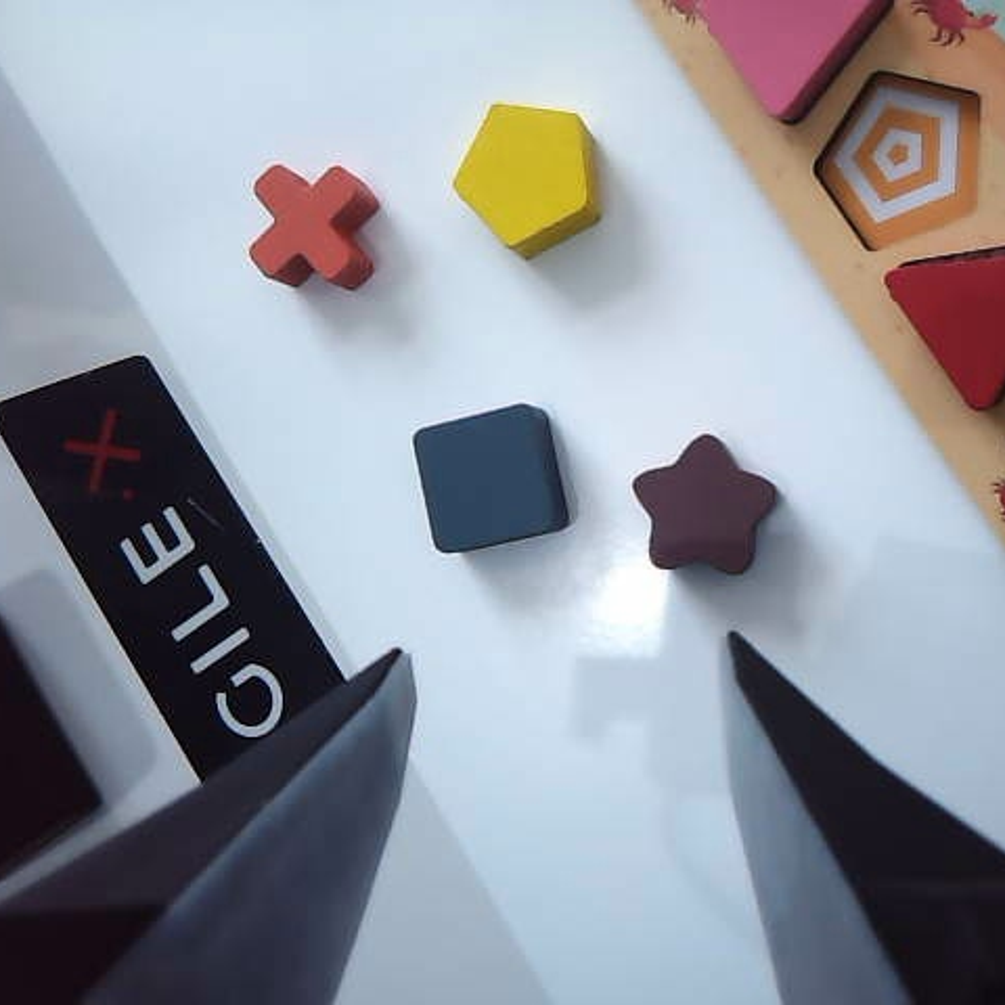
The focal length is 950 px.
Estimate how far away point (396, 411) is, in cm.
26.3
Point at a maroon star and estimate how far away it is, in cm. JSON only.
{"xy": [706, 505], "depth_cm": 23.0}
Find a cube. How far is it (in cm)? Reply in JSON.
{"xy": [490, 478], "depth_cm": 24.2}
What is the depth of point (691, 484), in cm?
23.1
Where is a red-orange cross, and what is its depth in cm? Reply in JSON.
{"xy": [319, 227], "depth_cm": 25.3}
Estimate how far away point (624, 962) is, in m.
0.236
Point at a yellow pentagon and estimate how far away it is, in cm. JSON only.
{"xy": [530, 179], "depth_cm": 24.1}
